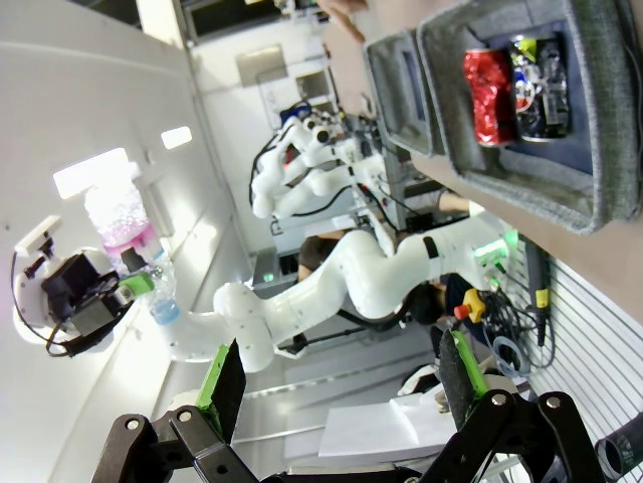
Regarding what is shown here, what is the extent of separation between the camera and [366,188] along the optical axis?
6.687ft

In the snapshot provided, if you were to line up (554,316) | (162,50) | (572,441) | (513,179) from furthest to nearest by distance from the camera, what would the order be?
(162,50)
(554,316)
(513,179)
(572,441)

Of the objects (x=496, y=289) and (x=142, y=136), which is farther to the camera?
(x=142, y=136)

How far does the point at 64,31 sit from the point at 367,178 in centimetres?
241.5

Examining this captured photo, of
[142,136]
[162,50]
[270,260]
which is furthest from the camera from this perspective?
[270,260]

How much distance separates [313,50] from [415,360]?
437.2 cm

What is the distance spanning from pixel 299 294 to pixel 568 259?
22.62 inches

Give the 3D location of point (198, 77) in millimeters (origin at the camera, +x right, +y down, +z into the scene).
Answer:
(-1808, -2587, 4929)

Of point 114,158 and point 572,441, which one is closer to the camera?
point 572,441

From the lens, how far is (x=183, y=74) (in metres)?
4.458

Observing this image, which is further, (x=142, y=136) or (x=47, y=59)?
(x=142, y=136)

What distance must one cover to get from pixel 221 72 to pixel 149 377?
440.6cm

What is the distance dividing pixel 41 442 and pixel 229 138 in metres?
4.817

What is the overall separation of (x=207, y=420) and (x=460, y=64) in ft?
1.649

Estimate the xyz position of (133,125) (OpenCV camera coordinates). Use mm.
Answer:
(-1629, -1096, 2827)

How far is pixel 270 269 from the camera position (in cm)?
520.6

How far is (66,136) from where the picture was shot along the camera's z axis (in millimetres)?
1882

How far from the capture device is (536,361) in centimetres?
75.7

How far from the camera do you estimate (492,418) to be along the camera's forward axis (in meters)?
0.085

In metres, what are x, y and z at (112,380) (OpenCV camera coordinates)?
(-1.225, 0.774, 1.850)

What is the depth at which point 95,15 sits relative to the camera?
229.0 centimetres

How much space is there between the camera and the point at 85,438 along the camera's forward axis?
4.797 ft

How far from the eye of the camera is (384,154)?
1.739m
